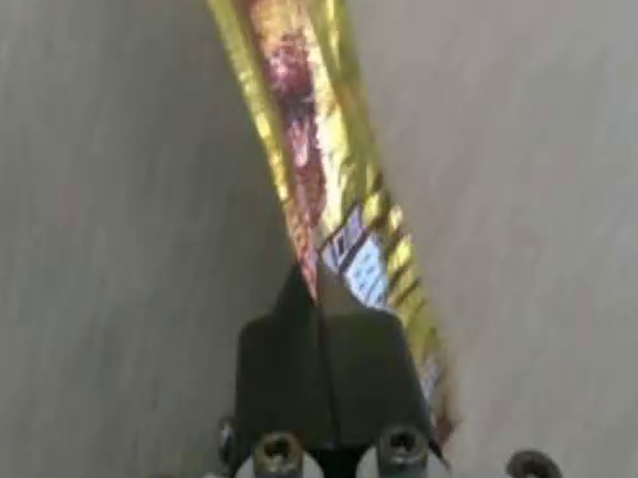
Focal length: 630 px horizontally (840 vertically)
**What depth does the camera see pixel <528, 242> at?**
about 205 millimetres

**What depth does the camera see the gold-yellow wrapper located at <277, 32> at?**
about 126 millimetres

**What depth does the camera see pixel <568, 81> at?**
about 231 millimetres

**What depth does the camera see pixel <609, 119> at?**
about 236 millimetres

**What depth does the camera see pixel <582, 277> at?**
about 211 millimetres

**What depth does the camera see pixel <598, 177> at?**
about 226 millimetres

